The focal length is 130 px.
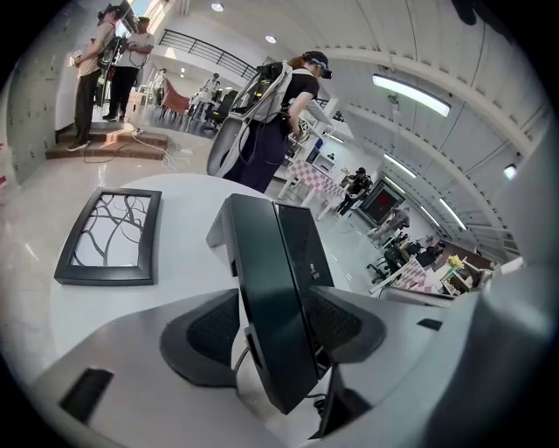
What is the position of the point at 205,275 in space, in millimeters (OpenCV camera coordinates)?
(-89, 63, 149)

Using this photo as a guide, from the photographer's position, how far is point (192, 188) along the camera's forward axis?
0.25m

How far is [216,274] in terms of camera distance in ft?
0.52

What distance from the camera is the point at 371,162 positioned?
430.1 cm

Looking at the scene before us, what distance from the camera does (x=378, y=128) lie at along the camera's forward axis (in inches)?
106.26

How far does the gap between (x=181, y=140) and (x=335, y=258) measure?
3.20 meters

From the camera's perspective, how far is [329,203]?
2.36 m

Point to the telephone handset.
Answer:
(267, 280)

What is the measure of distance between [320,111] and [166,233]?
330.0 cm

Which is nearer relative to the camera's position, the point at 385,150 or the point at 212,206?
the point at 212,206

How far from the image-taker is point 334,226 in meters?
2.90

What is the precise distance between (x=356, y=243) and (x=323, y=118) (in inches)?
120.10

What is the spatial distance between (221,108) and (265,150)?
284.6cm

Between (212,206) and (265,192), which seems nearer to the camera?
(212,206)

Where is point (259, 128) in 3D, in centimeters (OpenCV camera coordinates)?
(-9.7, -58.1, 67.8)

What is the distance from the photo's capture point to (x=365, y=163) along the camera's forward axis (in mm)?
4437

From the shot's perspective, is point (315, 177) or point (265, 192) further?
point (265, 192)

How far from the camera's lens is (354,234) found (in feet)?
10.96
